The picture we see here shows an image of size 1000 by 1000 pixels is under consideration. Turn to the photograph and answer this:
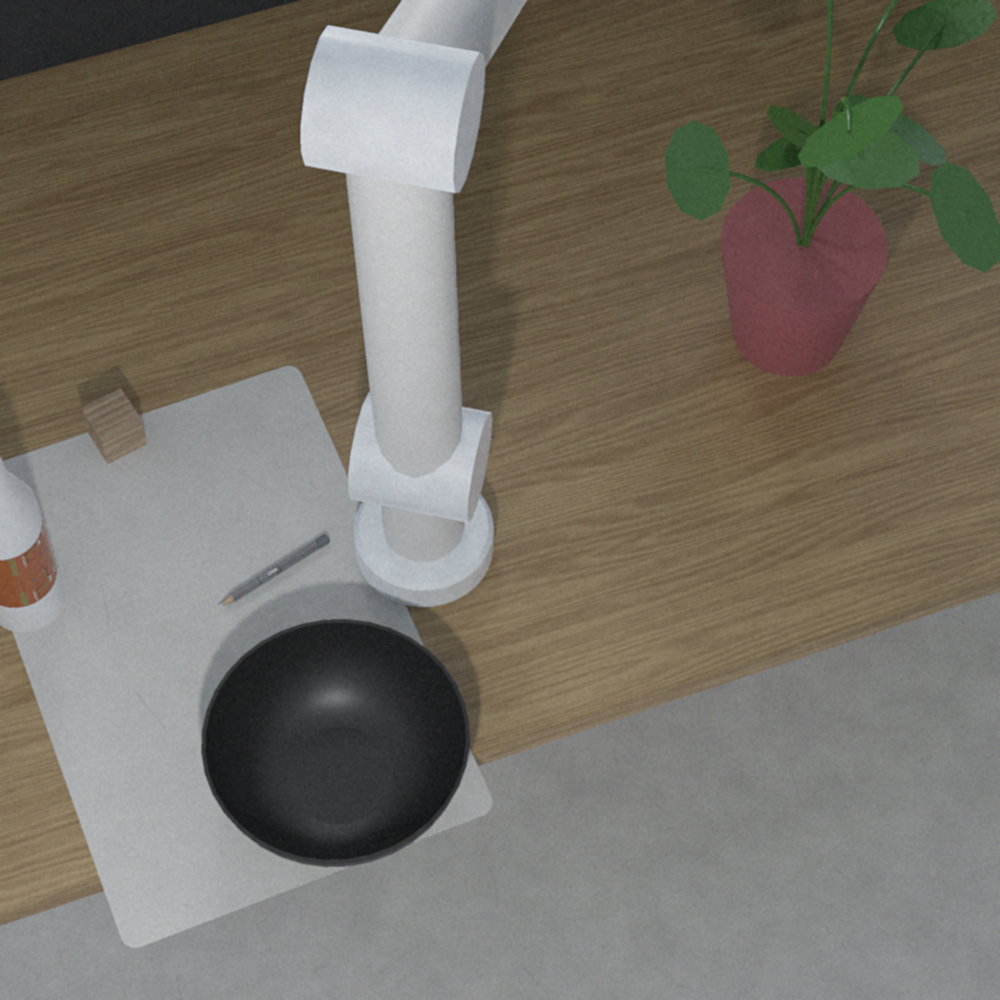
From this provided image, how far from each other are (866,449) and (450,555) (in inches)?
14.23

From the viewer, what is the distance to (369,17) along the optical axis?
2.208m

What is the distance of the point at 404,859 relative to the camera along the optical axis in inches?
103.97

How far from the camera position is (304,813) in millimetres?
1803

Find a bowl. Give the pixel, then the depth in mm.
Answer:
(335, 742), 1833 mm

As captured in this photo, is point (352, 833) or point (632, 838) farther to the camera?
point (632, 838)

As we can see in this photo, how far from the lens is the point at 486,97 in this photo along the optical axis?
216.1 centimetres

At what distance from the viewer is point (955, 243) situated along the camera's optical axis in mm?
1740

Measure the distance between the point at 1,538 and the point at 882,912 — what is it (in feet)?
4.027

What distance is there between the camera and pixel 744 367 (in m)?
2.015

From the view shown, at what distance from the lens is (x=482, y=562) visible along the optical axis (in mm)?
1883

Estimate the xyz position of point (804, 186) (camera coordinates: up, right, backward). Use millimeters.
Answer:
(255, 247, -1960)

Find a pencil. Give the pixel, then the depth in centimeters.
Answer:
[276, 570], 190.3 centimeters

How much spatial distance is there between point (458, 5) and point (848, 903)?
4.720 feet

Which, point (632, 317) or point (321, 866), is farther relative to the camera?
point (632, 317)

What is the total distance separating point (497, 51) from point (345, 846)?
0.786m

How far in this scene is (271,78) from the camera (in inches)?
85.45

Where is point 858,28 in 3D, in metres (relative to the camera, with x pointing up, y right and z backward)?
(0.431, 0.328, -2.205)

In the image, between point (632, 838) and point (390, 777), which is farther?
point (632, 838)
